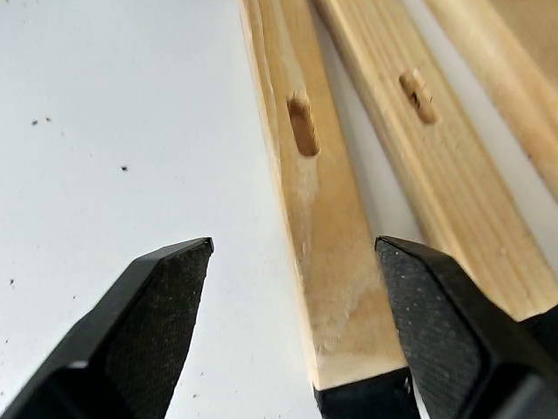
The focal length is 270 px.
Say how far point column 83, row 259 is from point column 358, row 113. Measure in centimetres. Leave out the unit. 16.7
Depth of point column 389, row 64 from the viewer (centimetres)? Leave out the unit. 15.9
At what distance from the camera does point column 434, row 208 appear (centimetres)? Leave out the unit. 12.5
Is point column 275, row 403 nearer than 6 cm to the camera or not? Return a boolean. False
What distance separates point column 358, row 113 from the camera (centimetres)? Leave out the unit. 16.5
